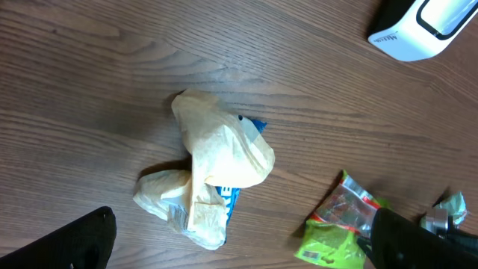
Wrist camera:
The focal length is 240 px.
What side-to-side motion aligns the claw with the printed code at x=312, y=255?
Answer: Right by 0.124m.
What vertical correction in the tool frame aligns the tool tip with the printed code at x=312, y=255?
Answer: Down by 0.289m.
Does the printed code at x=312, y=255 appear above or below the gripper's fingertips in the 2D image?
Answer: Below.
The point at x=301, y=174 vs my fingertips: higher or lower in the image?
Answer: Higher.
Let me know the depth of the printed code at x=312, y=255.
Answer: 0.407m.
